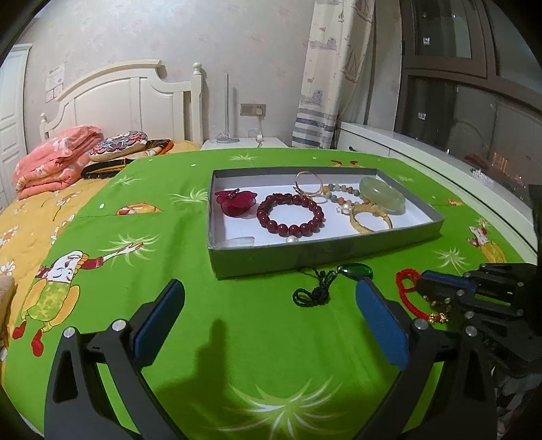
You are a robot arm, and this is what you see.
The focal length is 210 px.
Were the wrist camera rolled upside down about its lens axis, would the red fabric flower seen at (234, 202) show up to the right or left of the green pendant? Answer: right
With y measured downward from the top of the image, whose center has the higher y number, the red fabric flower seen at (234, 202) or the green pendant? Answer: the green pendant
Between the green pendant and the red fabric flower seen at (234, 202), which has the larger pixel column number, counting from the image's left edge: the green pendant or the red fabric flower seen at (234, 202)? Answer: the green pendant
